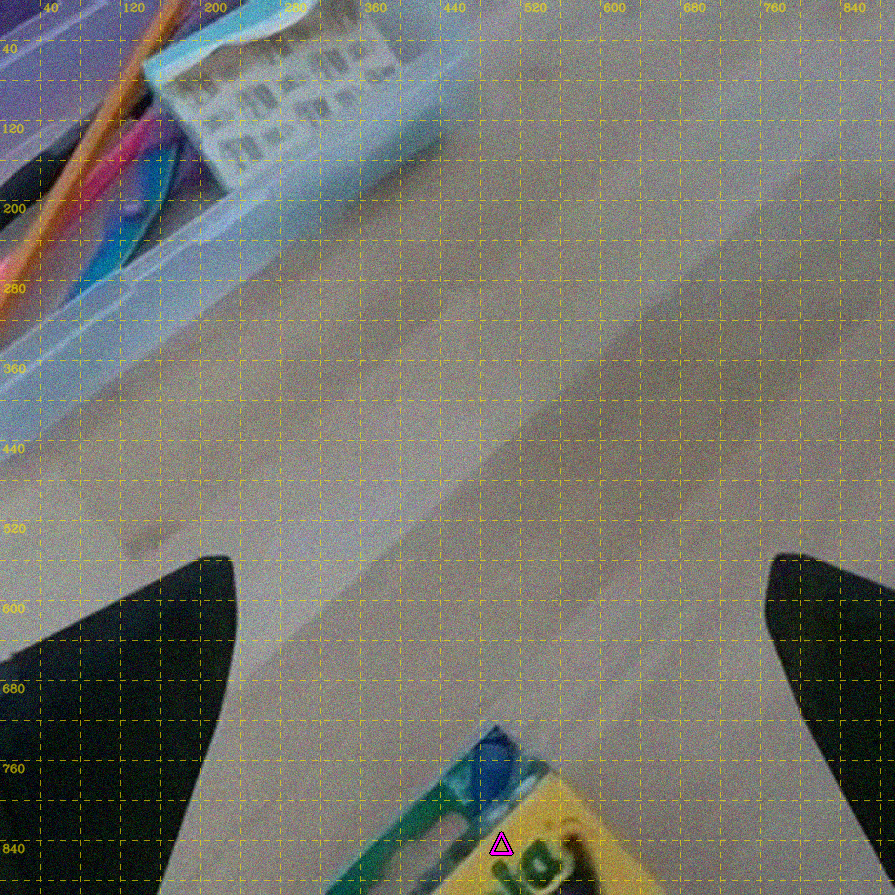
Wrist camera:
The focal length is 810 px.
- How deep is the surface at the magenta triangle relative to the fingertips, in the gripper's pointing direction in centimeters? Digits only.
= 2.4
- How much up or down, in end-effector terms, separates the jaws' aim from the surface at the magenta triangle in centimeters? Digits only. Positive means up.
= -6.9
